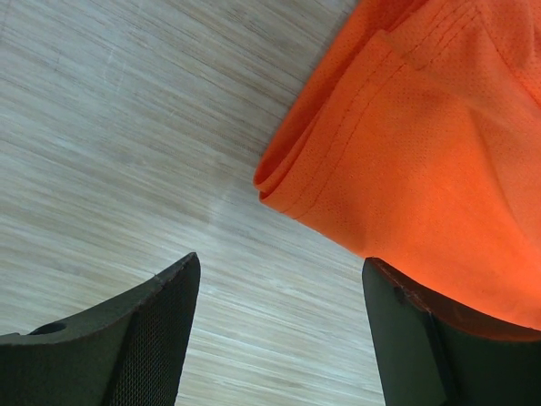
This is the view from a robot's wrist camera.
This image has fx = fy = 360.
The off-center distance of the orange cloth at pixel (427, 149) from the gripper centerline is 6.2 cm to the right.
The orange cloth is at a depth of 15.2 cm.
